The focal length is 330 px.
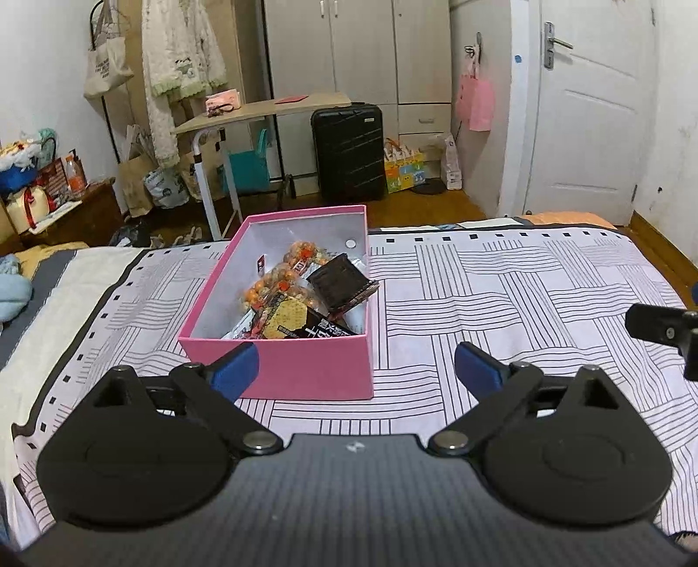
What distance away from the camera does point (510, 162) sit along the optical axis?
1.303 meters

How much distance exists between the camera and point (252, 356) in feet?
0.422

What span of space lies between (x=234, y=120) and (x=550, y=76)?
1.297 meters

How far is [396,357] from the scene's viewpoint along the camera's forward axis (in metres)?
0.396

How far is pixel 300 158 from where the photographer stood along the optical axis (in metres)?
1.745

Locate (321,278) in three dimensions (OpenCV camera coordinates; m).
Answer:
(-0.039, 0.012, 0.388)

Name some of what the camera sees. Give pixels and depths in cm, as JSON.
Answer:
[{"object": "black suitcase", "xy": [347, 153], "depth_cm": 158.7}, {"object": "striped bedspread", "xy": [502, 305], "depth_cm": 44.3}, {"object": "white door", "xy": [589, 122], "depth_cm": 113.9}, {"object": "small wooden table", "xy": [262, 114], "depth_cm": 88.3}, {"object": "pink box", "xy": [306, 371], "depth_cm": 31.5}]

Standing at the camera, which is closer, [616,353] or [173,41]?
[616,353]

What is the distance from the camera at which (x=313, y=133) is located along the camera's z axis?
61.37 inches

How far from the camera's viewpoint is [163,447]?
0.051 m

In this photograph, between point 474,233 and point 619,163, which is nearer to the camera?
point 474,233

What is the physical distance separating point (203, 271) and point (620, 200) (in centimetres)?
202.2

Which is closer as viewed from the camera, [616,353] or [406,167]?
[616,353]

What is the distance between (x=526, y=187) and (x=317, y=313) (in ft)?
4.685

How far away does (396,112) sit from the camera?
1712mm

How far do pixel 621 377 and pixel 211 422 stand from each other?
0.466 metres

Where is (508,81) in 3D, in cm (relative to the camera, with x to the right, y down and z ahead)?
(66.0, -80.1, 110.4)

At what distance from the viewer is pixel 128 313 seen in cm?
49.0
